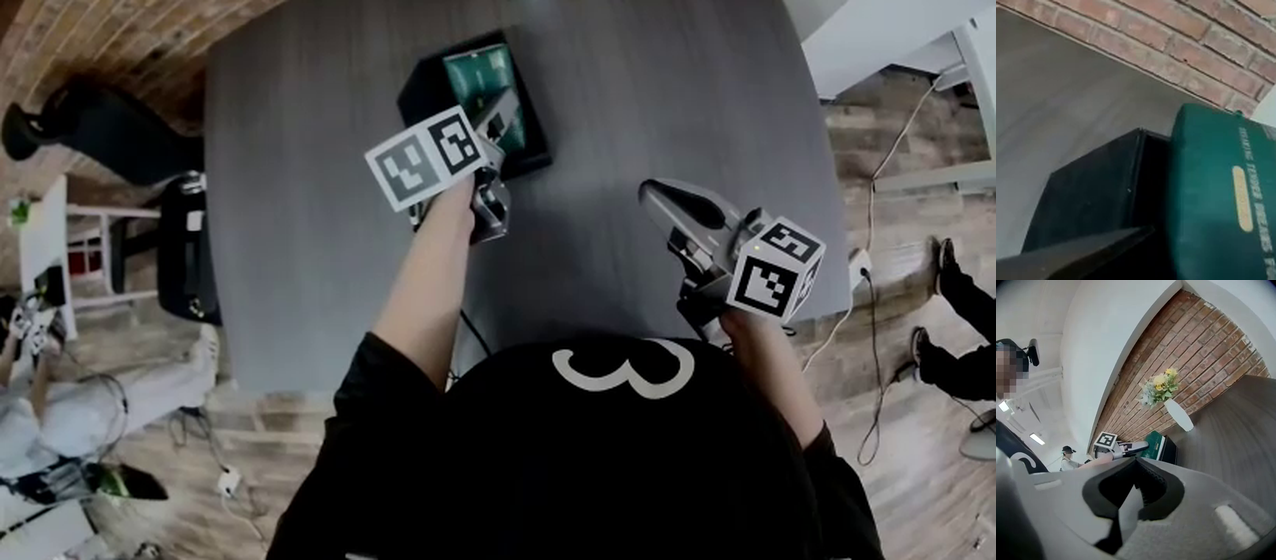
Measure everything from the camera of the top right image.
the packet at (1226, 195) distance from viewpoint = 93mm
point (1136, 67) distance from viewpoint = 501mm
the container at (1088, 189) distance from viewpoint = 165mm
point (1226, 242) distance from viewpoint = 82mm
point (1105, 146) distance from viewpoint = 197mm
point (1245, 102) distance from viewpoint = 454mm
